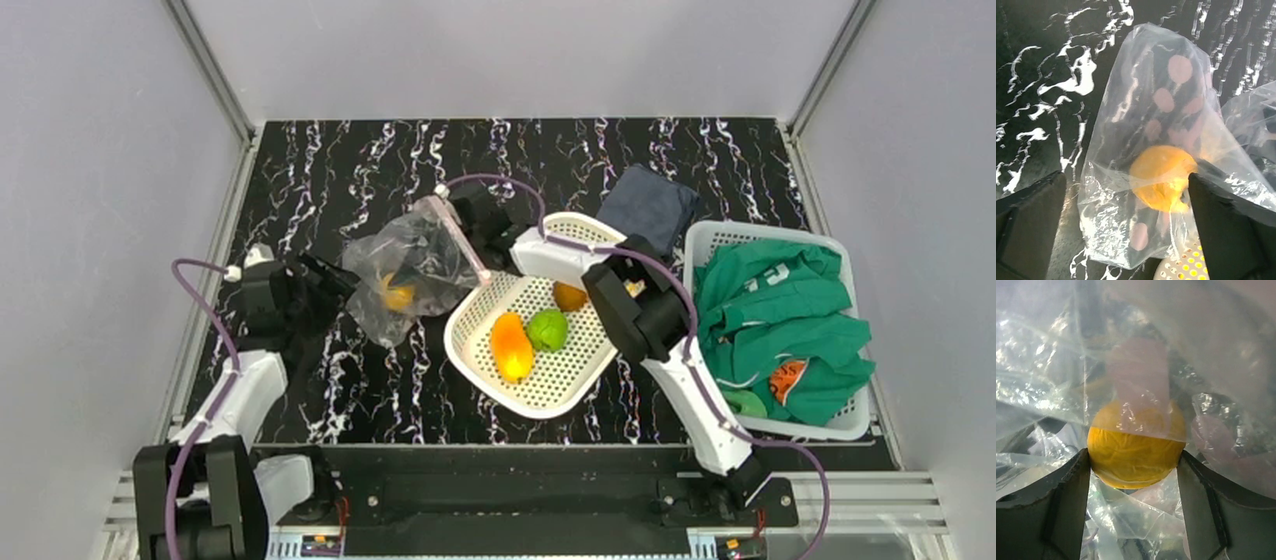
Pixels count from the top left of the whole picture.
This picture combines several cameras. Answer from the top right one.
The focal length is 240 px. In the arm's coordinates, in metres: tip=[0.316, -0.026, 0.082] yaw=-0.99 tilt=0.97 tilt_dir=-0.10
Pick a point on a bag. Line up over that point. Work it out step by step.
Bag: at (1143, 108)
Where the gripper would land: (1071, 157)
Gap right in the image: about 0.082 m
Gap up in the image: about 0.042 m
Image right, in the arm's axes = (cos(yaw), sin(yaw)) = (cos(-0.99), sin(-0.99)) = (0.549, -0.836)
Image up, in the arm's axes = (-sin(yaw), cos(yaw)) = (0.836, 0.549)
Move = gap right * image right + gap up * image up = 0.082 * (0.549, -0.836) + 0.042 * (0.836, 0.549) = (0.080, -0.045) m
New position = tip + move = (0.316, -0.026) + (0.080, -0.045) = (0.396, -0.071) m
Distance to move = sqrt(0.080^2 + (-0.045)^2) = 0.092 m
Lined up already (within 0.02 m)? 0.092 >= 0.02, so no
